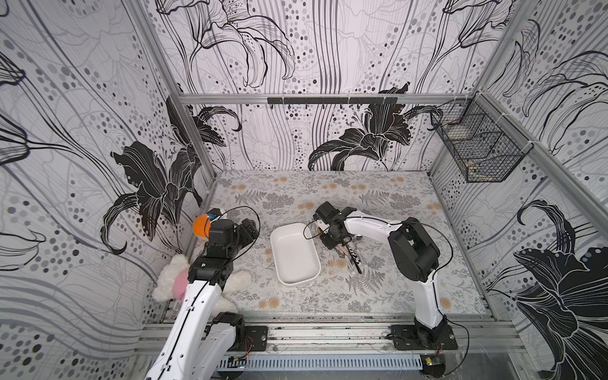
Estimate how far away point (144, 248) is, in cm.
78.4
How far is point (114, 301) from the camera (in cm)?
67.1
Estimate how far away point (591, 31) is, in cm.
56.3
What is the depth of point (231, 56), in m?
0.830
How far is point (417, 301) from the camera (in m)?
0.622
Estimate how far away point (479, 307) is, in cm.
80.9
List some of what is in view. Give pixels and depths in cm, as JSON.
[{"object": "white rectangular storage box", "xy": [296, 254], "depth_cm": 94.0}, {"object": "black handled spoon", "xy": [359, 269], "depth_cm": 90.0}, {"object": "white pink plush toy", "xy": [174, 277], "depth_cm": 78.5}, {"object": "black bar on rail", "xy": [271, 100], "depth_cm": 92.3}, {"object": "black wire basket", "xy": [479, 138], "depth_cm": 91.1}, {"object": "white slotted cable duct", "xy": [325, 360], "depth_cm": 71.8}]
